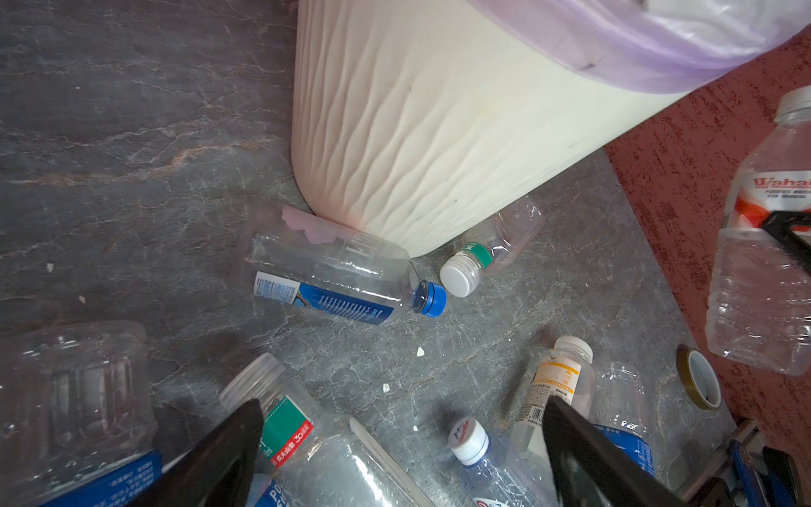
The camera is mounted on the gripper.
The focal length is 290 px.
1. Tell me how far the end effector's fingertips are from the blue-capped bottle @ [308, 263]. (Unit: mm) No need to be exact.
141
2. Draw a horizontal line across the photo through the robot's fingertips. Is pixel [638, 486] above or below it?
below
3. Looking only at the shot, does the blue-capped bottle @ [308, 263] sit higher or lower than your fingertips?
higher
